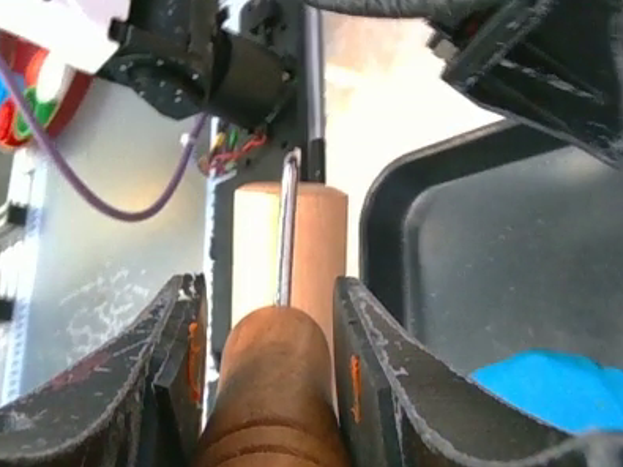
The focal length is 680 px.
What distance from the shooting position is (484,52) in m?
0.236

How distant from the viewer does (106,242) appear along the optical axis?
26.36 inches

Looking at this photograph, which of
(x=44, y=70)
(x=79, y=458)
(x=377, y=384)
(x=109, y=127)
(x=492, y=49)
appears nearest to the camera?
(x=79, y=458)

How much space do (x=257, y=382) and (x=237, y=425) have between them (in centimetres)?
1.2

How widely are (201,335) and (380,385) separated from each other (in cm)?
5.9

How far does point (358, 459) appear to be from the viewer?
11.6cm

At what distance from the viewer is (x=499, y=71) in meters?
0.259

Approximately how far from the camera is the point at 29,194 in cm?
85.0

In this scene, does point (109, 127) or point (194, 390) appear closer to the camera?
point (194, 390)

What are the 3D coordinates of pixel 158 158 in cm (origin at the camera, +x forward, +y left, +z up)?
(63.0, 14.3, 7.0)

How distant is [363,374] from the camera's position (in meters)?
0.106

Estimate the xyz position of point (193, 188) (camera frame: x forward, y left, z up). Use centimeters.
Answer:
(57.6, 10.1, 3.8)

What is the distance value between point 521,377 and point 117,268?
0.422 meters

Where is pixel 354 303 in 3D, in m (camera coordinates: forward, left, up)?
(0.127, -0.008, -0.013)

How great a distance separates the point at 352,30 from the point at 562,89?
0.818ft

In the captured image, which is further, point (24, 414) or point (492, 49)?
point (492, 49)

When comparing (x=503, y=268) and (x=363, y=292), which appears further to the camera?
(x=503, y=268)

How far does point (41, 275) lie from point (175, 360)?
2.356ft

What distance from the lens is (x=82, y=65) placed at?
1.339ft

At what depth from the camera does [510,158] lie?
36.0 cm

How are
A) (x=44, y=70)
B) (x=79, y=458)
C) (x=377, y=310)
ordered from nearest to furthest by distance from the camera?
(x=79, y=458), (x=377, y=310), (x=44, y=70)

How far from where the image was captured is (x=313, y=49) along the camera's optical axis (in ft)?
1.663

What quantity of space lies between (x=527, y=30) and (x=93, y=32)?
25.8 centimetres
